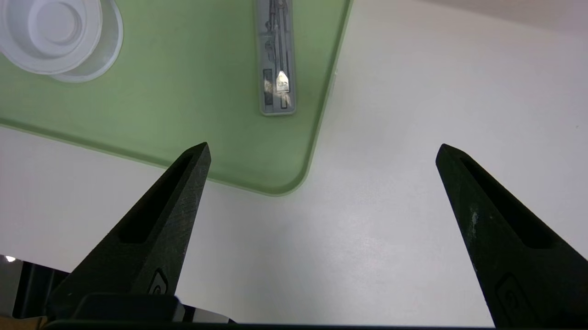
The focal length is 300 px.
Operator: What depth would a depth sensor at the camera report for the point at (305, 279)?
A. 550 mm
B. 961 mm
C. 315 mm
Robot: C.
Operator: distance from camera to the point at (370, 85)?
A. 299 mm
B. 162 mm
Robot: A.
Operator: What distance separates the point at (296, 129) from the camera?
A. 303 mm
B. 480 mm
Robot: A.
Operator: Say the depth of the point at (489, 101).
A. 1234 mm
B. 606 mm
C. 297 mm
Robot: C.
Operator: Tell me how far into the scene the point at (526, 146) sits, measured from the camera.
A. 57 mm
B. 299 mm
C. 172 mm
D. 99 mm
Robot: B.
Operator: Please estimate how far the point at (305, 279) lies from the point at (489, 101).
A. 163 mm
B. 101 mm
C. 262 mm
Robot: C.
